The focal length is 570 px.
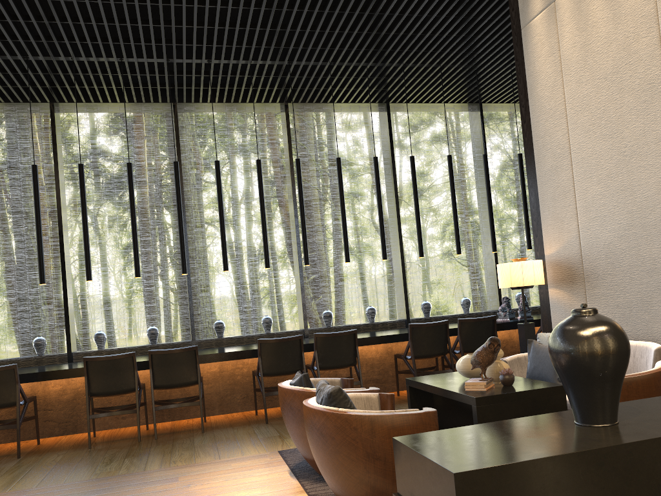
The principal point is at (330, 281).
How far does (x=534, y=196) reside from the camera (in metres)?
5.07

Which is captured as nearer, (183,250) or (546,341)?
(546,341)

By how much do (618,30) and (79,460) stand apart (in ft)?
17.3

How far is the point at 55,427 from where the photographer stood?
19.3ft

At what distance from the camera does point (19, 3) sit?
535cm

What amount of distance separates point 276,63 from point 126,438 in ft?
14.4

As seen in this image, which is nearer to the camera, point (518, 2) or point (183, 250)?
point (518, 2)

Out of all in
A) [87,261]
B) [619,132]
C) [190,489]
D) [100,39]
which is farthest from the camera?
[87,261]

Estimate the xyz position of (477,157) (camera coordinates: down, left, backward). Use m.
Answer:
(-1.89, -2.23, -8.68)

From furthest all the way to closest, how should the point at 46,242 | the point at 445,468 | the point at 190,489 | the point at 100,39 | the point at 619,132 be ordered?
1. the point at 46,242
2. the point at 100,39
3. the point at 619,132
4. the point at 190,489
5. the point at 445,468

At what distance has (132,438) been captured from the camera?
17.9 feet

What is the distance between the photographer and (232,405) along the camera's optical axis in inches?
249

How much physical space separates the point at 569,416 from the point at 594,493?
56cm

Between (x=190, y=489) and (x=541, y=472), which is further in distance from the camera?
(x=190, y=489)

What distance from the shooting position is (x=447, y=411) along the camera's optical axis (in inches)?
164

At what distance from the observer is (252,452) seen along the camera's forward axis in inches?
177

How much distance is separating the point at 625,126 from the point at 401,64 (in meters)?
3.55

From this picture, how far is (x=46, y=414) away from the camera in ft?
19.3

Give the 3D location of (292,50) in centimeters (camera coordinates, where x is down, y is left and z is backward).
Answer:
(-277, 45, -685)

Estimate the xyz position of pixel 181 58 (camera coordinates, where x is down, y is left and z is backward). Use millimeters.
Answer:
(-2513, 1681, -6430)

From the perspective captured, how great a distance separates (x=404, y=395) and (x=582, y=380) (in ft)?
14.1

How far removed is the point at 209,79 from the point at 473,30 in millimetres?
3136

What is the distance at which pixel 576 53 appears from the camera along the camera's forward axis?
4416mm
